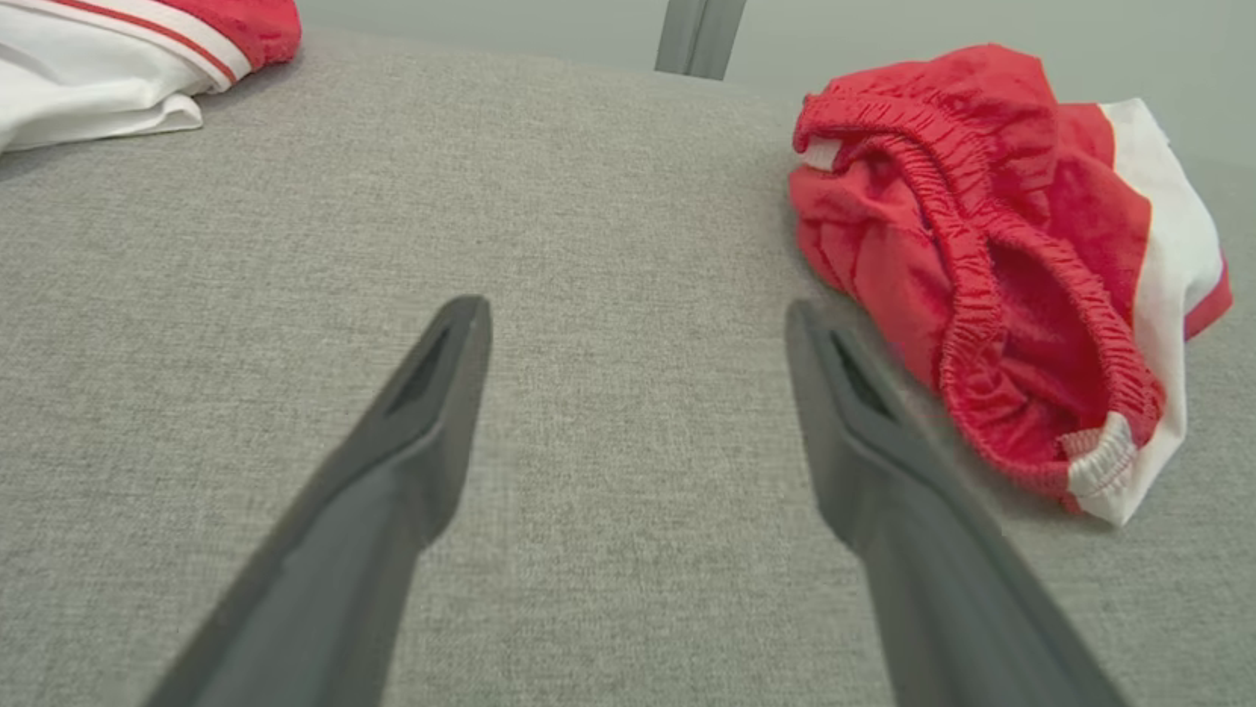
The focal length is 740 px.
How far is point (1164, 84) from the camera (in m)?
0.828
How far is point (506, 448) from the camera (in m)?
0.201
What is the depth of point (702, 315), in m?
0.255
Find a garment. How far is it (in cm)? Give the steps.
Pixel: (1001, 212)
Edge pixels: (873, 69), (1186, 417)
Span in pixels = √((1186 - 873)² + (417 - 69)²) = 468 px
Real span ≈ 15.7 cm
Depth = focal length × real span / span in pixels = 740 × 15.7 / 468 = 24.8 cm
